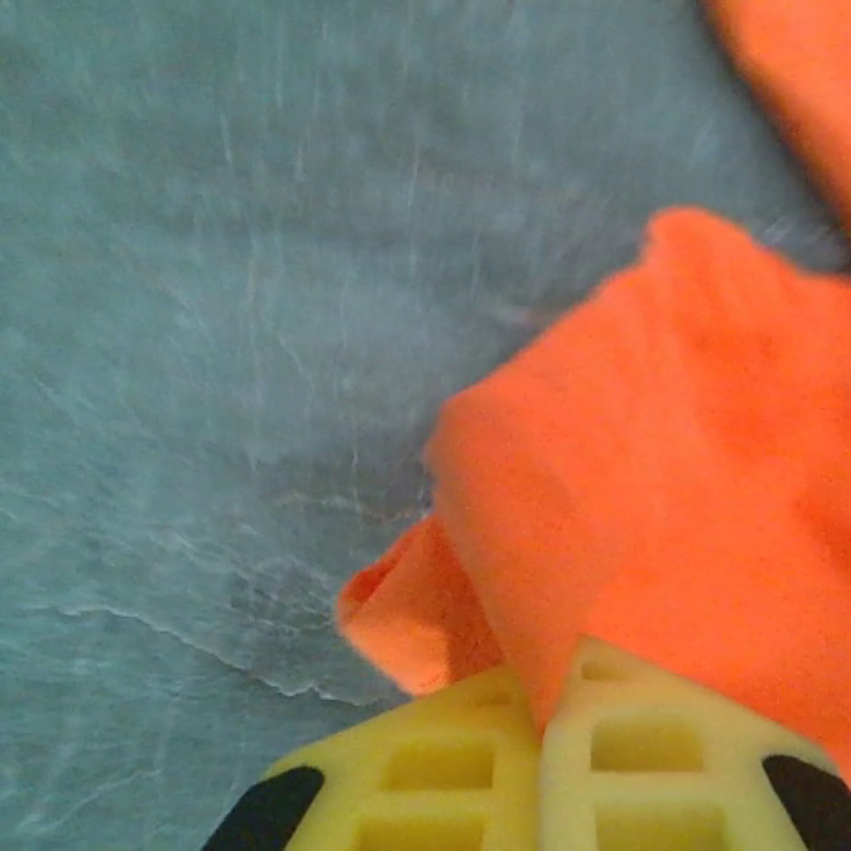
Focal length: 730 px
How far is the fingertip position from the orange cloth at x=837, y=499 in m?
approx. 0.115 meters
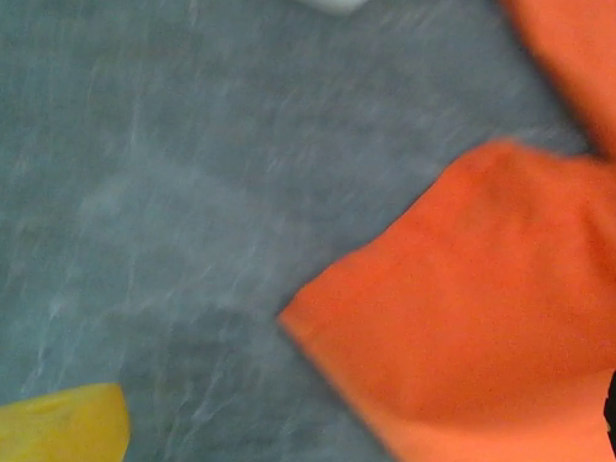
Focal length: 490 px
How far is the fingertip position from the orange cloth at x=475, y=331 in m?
approx. 0.134 meters
